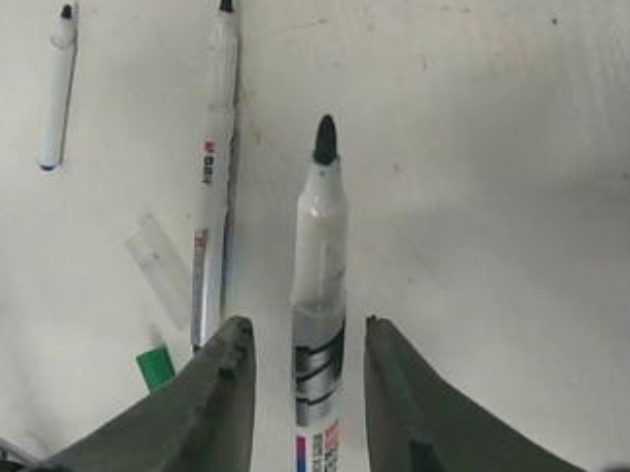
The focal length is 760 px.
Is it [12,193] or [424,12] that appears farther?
[12,193]

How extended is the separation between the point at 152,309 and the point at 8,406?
1.041 feet

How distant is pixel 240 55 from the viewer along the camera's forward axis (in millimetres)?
214

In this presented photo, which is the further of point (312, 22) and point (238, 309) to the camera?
point (238, 309)

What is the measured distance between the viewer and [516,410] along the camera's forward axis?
17.8 cm

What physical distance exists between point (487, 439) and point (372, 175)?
10.9cm

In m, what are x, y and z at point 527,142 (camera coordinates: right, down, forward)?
(0.043, -0.019, 0.152)

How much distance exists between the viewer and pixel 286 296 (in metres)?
0.235

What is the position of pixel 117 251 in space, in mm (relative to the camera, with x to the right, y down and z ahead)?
(-84, 7, 321)

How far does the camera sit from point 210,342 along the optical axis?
0.128 m

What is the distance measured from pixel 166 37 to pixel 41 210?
169mm

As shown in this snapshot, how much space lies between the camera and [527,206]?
0.157 meters

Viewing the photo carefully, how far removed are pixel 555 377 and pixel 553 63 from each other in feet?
0.224

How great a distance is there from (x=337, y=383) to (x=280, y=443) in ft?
0.425

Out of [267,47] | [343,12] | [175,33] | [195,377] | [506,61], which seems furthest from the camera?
[175,33]

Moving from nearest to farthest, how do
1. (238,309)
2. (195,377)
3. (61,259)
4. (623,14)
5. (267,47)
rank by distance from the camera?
(195,377)
(623,14)
(267,47)
(238,309)
(61,259)

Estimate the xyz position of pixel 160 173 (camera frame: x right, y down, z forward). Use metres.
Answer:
(-0.055, -0.022, 0.271)

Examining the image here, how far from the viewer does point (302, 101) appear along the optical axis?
200 mm

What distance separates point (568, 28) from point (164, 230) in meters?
0.182

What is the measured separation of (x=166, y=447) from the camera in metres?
0.084

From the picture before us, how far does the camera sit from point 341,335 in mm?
142

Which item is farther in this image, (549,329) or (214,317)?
(214,317)

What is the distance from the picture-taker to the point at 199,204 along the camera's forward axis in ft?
0.785
